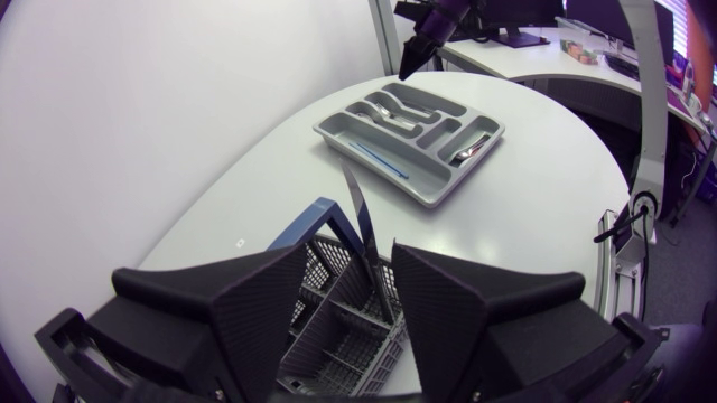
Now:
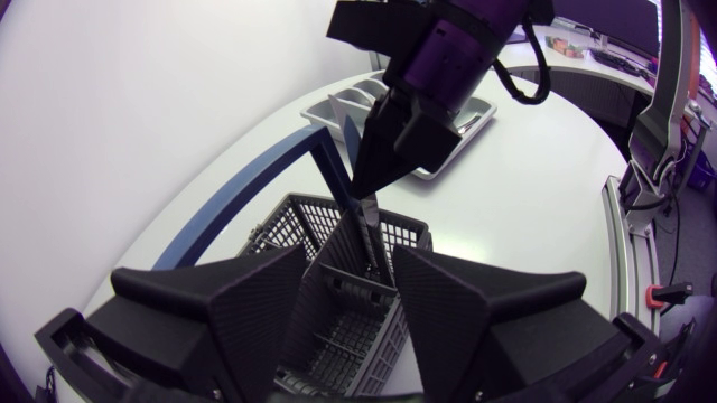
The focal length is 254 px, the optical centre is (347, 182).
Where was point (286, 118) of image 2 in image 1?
[298, 128]
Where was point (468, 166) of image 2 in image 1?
[473, 191]
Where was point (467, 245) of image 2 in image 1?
hidden
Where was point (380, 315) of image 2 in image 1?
[380, 336]
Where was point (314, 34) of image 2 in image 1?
[327, 35]
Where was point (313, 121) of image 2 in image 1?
[325, 137]
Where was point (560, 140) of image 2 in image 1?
[566, 163]
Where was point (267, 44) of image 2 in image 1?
[278, 51]
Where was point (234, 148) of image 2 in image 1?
[248, 157]
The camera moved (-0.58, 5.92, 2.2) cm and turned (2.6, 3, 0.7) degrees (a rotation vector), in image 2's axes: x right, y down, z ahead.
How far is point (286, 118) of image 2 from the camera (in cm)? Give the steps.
Same point in image 1: (298, 128)
Lens distortion: small
Corrected for the turn = (298, 128) rotated by (-2.6, -3, -0.7) degrees = (284, 140)
Disparity in y = 140 − 118 = 22 px
Pixels from centre = 140 − 182 = -42 px
Depth = (focal length × move down − pixels from centre × move ahead) ÷ disparity = (254 × 5.92 − (-42) × 2.2) ÷ 22 = (1503.68 − (-92.4)) ÷ 22 = 1596.08 ÷ 22 = 72.5 cm
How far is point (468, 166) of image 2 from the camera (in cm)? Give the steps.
Same point in image 1: (473, 191)
Lens distortion: too large to triangulate
Depth by eye ≈ 39.7 cm
